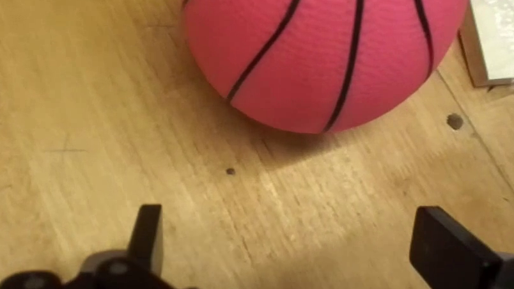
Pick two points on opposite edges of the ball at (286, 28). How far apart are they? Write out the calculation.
Actual size: about 10.4 cm
Opposite edges: (185, 28), (458, 28)
Size in pixels = 458 - 185 = 273 px
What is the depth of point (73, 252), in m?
0.217
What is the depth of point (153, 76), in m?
0.248
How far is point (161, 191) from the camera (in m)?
0.231
